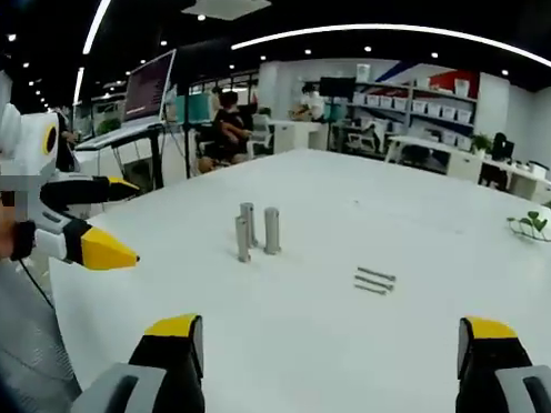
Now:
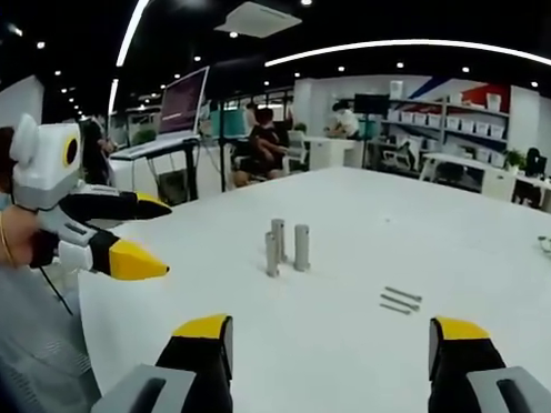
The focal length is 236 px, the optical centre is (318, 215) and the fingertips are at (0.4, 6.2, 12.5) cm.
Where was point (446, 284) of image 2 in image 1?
[418, 263]
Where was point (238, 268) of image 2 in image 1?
[208, 254]
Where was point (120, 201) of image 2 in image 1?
[93, 184]
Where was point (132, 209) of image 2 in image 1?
[105, 192]
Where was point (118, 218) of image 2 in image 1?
[92, 201]
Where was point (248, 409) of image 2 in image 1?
[221, 398]
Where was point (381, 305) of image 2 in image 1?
[355, 286]
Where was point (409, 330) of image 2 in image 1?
[385, 311]
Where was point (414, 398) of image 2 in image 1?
[394, 379]
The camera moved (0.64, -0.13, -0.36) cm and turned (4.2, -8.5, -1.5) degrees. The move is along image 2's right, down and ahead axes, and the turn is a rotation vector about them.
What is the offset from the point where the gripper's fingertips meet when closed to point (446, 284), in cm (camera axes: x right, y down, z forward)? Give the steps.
Match in image 1: (418, 263)
Lens distortion: too large to triangulate
Depth ≈ 29.7 cm
Right of the camera ≈ 18.5 cm
Down from the camera ≈ 10.0 cm
Offset = (right, down, depth) - fingertips = (18.5, 10.0, 29.7) - (0.4, 6.2, 12.5) = (18.1, 3.8, 17.2) cm
Between the fingers? no
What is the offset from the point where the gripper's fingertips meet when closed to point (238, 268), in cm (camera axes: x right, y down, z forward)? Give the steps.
Match in image 1: (208, 254)
Lens distortion: small
Without the rotation = (208, 254) rotated by (-4.2, 8.5, 1.5) degrees = (246, 267)
Parallax in x = 246 - 238 = 8 px, too small to triangulate
Depth ≈ 32.4 cm
Right of the camera ≈ -11.7 cm
Down from the camera ≈ 7.6 cm
Offset = (right, down, depth) - fingertips = (-11.7, 7.6, 32.4) - (0.4, 6.2, 12.5) = (-12.1, 1.4, 19.9) cm
Between the fingers? no
